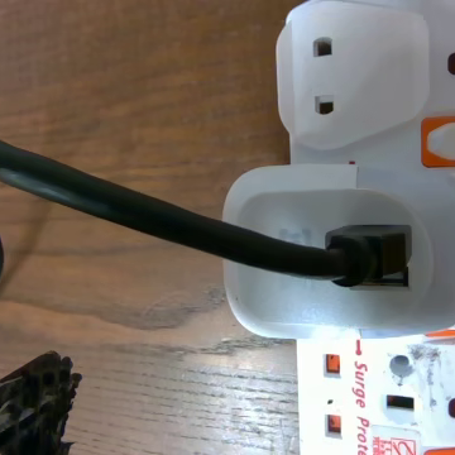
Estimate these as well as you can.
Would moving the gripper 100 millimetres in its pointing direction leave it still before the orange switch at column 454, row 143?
no
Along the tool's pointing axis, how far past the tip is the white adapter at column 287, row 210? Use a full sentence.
Counting only the direction the gripper points, the white adapter at column 287, row 210 is ahead of the jaw tips by 29 millimetres.
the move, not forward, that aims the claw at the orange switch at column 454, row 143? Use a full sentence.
To aim the arm at the orange switch at column 454, row 143, jog it 60 millimetres to the right and 42 millimetres up.
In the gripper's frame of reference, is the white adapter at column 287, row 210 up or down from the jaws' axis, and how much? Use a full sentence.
From the hand camera's perspective, the white adapter at column 287, row 210 is offset from the gripper centerline by 30 millimetres up.
